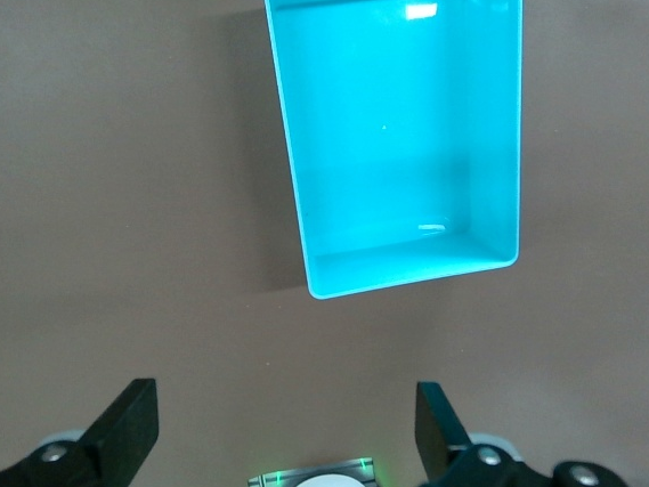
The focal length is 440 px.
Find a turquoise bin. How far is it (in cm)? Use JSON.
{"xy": [397, 51], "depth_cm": 51.2}
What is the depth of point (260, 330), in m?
0.60
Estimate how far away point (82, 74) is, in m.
0.48
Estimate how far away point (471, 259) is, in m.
0.51
